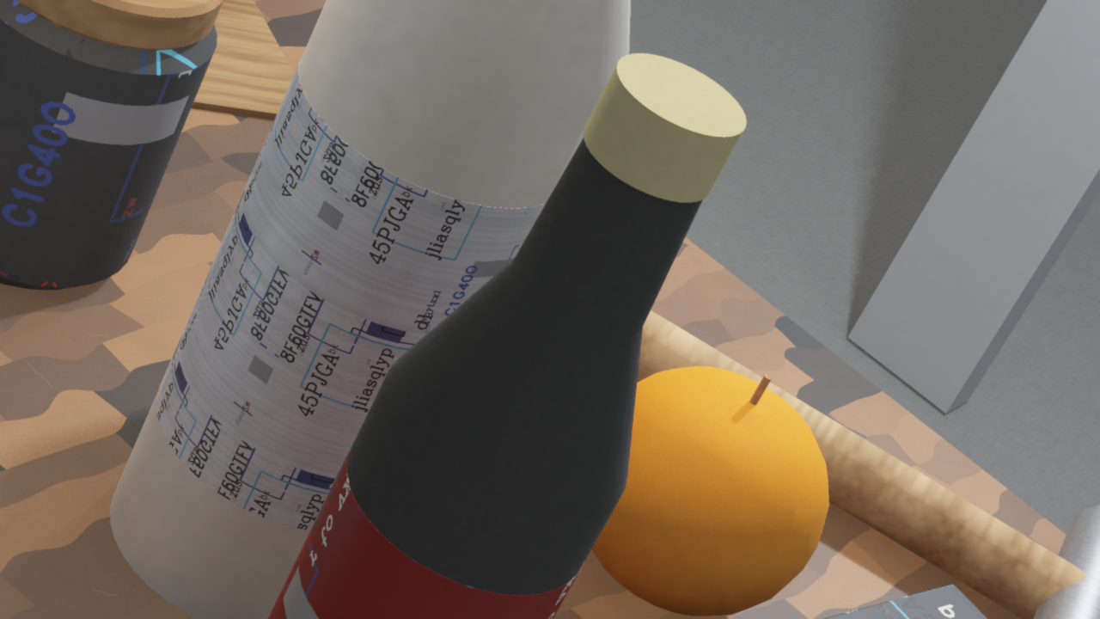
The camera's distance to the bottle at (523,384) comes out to 56 cm.
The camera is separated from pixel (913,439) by 96 cm.
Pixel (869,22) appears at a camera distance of 303 cm.
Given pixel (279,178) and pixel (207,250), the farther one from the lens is pixel (207,250).
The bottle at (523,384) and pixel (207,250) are 32 cm apart.
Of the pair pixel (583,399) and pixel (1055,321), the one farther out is pixel (1055,321).
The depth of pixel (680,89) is 55 cm.
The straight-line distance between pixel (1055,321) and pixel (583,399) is 208 cm.
